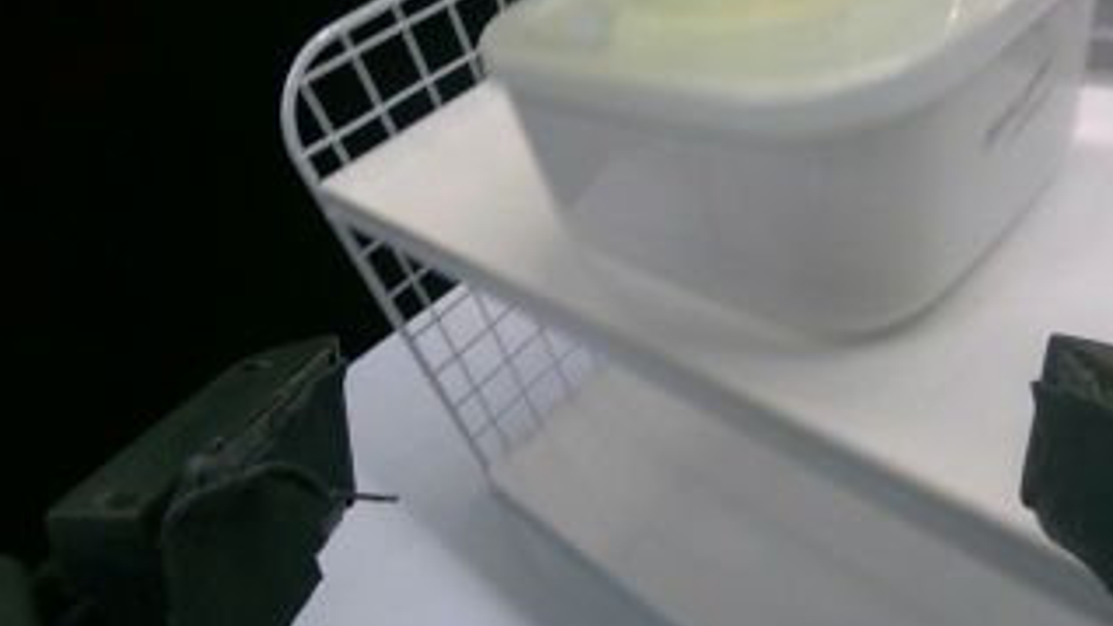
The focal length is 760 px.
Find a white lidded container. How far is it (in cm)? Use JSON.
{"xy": [810, 131], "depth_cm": 12.8}
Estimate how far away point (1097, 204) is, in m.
0.179
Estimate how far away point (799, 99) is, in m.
0.126
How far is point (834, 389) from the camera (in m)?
0.156
